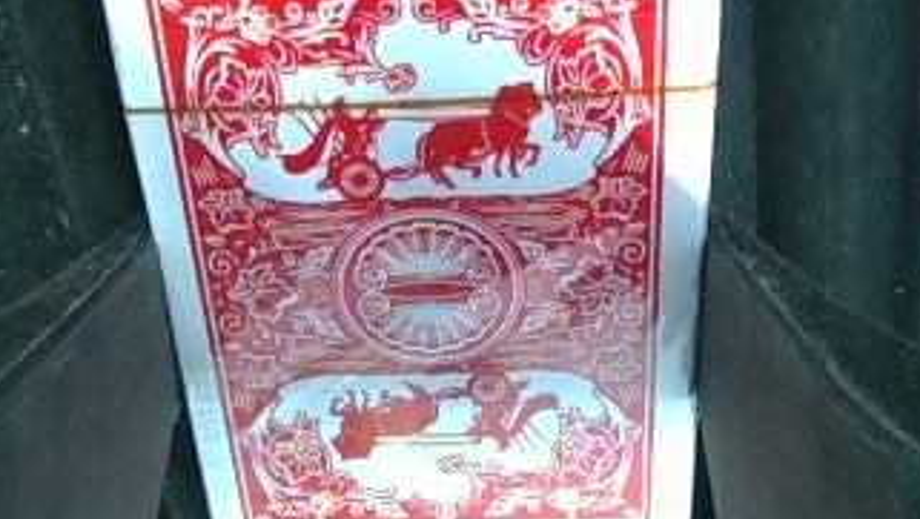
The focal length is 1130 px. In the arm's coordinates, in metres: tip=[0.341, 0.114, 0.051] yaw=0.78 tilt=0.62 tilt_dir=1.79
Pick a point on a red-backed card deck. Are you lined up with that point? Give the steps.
Red-backed card deck: pixel (419, 101)
Where the gripper would land, going straight down: (446, 241)
Offset right in the picture ≈ -0.007 m
Offset up in the picture ≈ 0.027 m
Picture right, in the arm's axes = (cos(yaw), sin(yaw)) = (cos(0.78), sin(0.78)) = (0.711, 0.703)
Picture up, in the arm's axes = (-sin(yaw), cos(yaw)) = (-0.703, 0.711)
Move = offset right * picture right + offset up * picture up = -0.007 * (0.711, 0.703) + 0.027 * (-0.703, 0.711) = (-0.024, 0.014) m
New position = tip + move = (0.341, 0.114) + (-0.024, 0.014) = (0.317, 0.128) m
Distance to move = sqrt((-0.024)^2 + 0.014^2) = 0.028 m
Lined up (within 0.02 m)? 0.028 >= 0.02, so no
